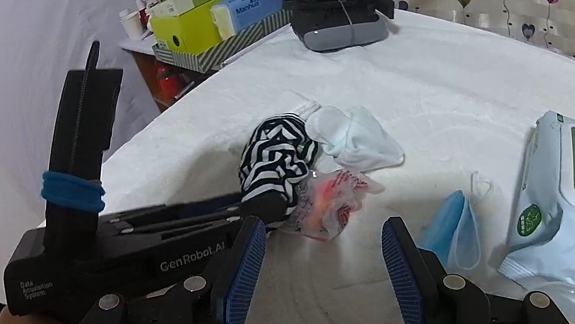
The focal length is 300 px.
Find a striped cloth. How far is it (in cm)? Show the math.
Position in the image: (277, 155)
Edges: (244, 148), (308, 173)
Size in the image = √((308 − 244)² + (173 − 148)²) = 69 px
Physical size ≈ 5.8 cm
Distance from the camera = focal length × physical size / size in the image = 300 × 5.8 / 69 = 25.2 cm
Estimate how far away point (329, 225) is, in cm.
21.0
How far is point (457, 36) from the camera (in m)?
0.414
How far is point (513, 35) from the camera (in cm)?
51.0
